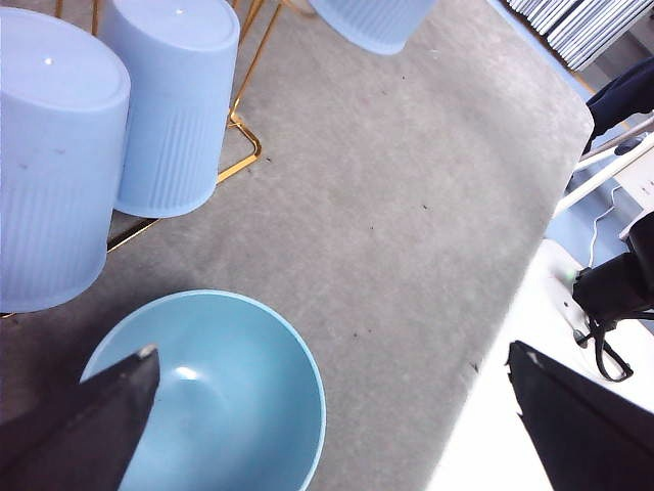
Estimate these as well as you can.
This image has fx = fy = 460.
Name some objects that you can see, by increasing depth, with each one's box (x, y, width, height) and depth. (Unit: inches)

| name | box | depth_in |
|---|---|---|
| light blue cup | [0, 7, 130, 305] | 6.3 |
| light blue cup | [98, 0, 141, 218] | 7.9 |
| light blue cup | [82, 291, 244, 200] | 10.7 |

